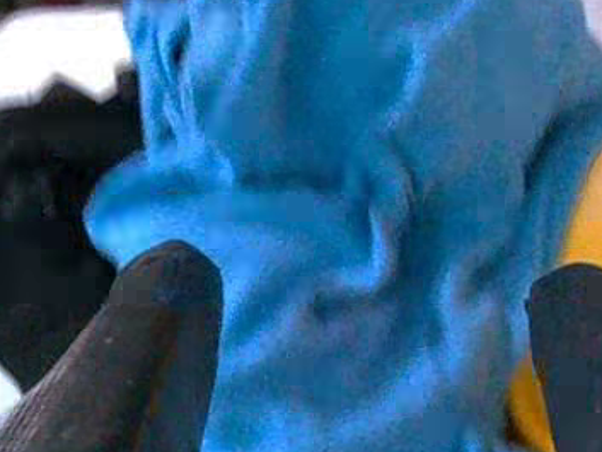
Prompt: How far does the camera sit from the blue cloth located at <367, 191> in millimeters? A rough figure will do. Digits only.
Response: 195

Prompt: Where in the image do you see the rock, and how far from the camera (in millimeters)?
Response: not in frame

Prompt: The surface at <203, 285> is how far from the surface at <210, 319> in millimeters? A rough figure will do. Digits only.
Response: 5

